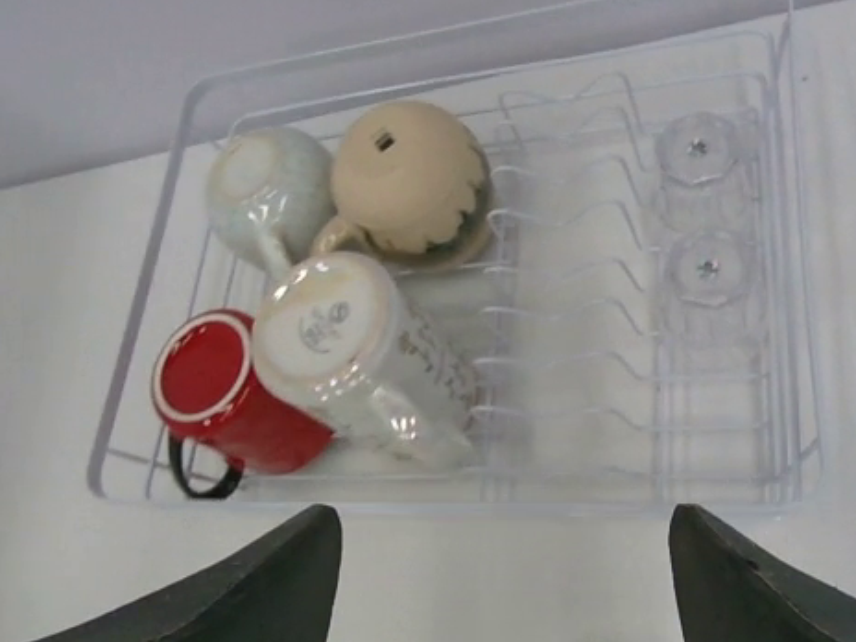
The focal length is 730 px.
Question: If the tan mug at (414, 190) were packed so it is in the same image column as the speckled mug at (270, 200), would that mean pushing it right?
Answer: No

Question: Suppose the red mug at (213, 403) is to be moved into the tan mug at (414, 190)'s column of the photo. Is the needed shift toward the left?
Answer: No

